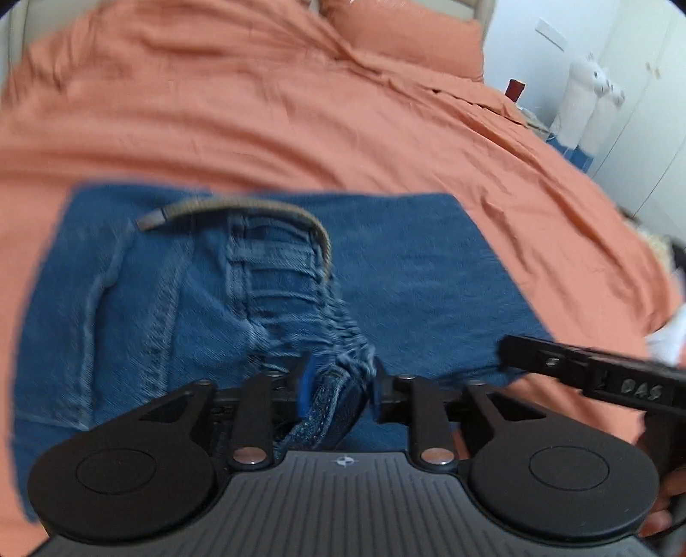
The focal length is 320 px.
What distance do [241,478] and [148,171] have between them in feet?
1.063

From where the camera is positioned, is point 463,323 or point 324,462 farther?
point 463,323

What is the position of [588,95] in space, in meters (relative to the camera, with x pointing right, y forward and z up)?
(1.237, 1.043, 0.972)

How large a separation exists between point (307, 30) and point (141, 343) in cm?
79.9

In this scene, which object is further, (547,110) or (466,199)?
(547,110)

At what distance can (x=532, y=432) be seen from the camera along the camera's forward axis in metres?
0.061

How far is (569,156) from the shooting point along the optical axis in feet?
4.468

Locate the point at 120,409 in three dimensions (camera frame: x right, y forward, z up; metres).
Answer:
(-0.123, 0.133, -0.068)

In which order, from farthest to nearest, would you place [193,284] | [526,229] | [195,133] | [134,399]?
[526,229], [195,133], [193,284], [134,399]

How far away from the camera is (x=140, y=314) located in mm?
166

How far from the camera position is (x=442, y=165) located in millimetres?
420

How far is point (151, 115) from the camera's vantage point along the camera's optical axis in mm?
333

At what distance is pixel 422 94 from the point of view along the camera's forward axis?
625 millimetres

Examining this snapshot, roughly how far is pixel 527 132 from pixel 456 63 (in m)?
0.345

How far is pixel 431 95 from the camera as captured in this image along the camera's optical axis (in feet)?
2.040

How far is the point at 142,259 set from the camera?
0.187 m

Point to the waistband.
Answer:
(335, 398)

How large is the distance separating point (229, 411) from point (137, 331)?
0.115m
